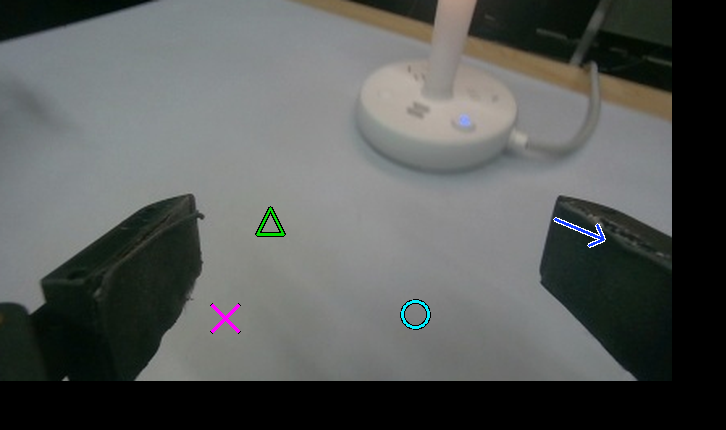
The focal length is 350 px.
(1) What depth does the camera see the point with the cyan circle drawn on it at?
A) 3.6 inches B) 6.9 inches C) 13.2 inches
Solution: B
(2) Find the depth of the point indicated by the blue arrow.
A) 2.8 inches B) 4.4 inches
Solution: A
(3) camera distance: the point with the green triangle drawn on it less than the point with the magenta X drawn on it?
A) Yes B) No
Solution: B
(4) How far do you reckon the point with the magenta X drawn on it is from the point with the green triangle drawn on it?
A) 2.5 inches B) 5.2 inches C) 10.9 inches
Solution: A
